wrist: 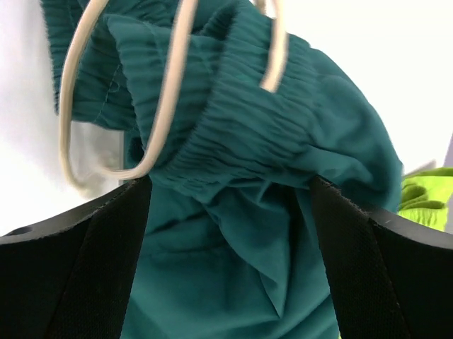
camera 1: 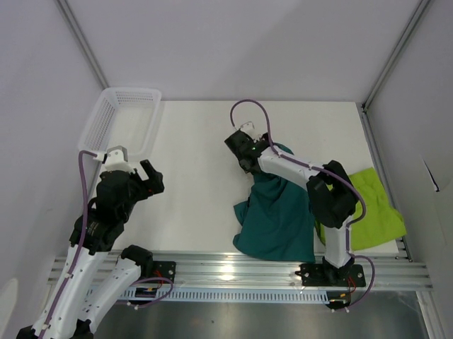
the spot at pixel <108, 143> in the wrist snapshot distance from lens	20.9 cm
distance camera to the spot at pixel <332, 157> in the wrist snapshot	14.2 cm
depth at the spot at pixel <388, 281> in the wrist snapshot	7.5 cm
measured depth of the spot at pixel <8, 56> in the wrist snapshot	17.5 cm
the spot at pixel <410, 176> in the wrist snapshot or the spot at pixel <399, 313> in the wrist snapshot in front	the spot at pixel <399, 313> in the wrist snapshot
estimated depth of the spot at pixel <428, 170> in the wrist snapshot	48.3 cm
